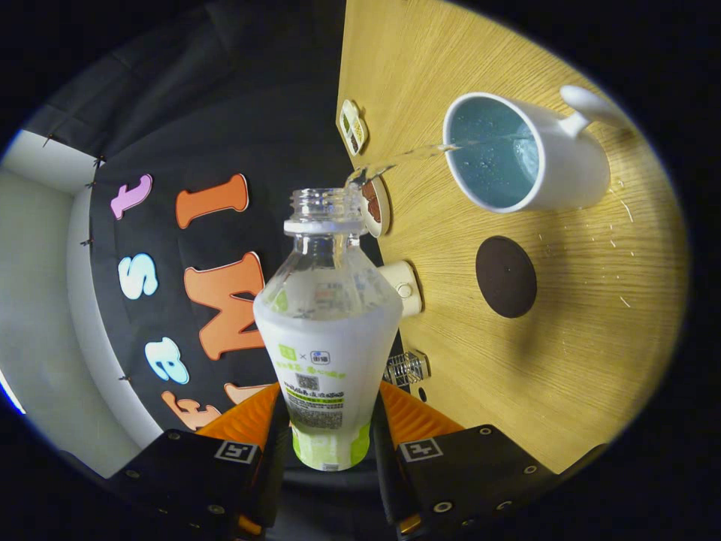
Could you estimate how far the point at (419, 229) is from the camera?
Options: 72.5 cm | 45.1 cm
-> 45.1 cm
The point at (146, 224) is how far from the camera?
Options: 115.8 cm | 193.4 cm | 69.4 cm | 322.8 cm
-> 69.4 cm
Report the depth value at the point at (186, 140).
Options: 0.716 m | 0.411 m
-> 0.716 m
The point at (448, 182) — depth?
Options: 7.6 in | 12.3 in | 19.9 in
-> 12.3 in
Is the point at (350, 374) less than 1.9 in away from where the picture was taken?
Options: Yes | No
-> No
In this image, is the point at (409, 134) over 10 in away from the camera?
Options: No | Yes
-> Yes
